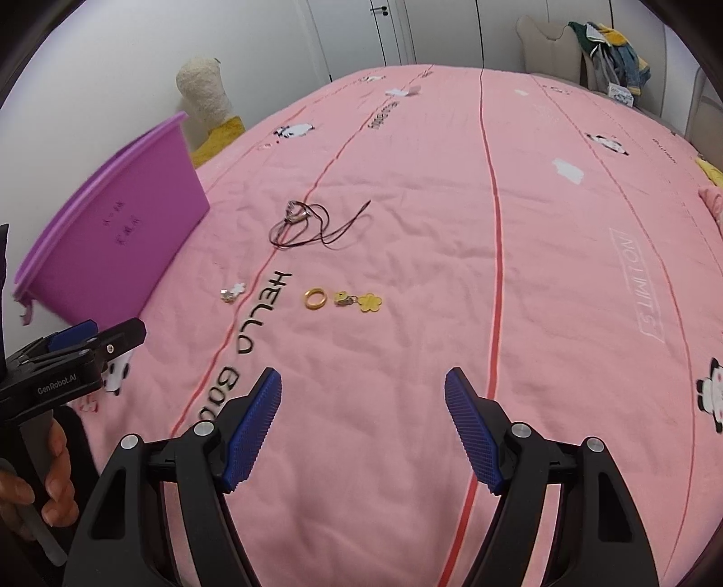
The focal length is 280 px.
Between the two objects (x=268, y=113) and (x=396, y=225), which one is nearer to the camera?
(x=396, y=225)

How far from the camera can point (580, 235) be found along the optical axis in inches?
9.44

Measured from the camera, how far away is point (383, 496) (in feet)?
0.500

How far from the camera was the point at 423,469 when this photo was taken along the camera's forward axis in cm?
15.9

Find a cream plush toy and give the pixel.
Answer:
(204, 90)

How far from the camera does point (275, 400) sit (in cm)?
10.6

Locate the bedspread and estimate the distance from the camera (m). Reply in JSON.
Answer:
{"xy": [542, 271], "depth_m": 0.225}

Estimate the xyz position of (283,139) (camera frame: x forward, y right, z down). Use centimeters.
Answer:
(51.6, -17.6, -37.3)

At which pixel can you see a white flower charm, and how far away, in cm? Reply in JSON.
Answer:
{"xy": [233, 291], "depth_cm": 28.4}

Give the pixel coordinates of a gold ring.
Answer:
(315, 298)

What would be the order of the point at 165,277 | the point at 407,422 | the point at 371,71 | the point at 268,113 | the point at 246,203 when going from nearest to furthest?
the point at 407,422 < the point at 165,277 < the point at 246,203 < the point at 371,71 < the point at 268,113

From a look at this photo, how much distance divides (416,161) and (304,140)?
268 millimetres

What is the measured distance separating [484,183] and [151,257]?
46.4 centimetres

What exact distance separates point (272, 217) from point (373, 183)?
0.143 metres

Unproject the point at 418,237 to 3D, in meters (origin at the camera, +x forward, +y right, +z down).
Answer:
(0.278, 0.057, -0.074)

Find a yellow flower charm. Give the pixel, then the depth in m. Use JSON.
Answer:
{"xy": [364, 301], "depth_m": 0.245}

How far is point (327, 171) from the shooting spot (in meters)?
0.391

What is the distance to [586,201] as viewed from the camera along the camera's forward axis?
0.270m

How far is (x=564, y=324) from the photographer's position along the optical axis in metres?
0.191

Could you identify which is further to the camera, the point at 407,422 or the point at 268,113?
the point at 268,113

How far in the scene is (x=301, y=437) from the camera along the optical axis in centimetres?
18.6

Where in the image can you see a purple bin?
[118, 235]

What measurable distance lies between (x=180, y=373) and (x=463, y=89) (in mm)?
951
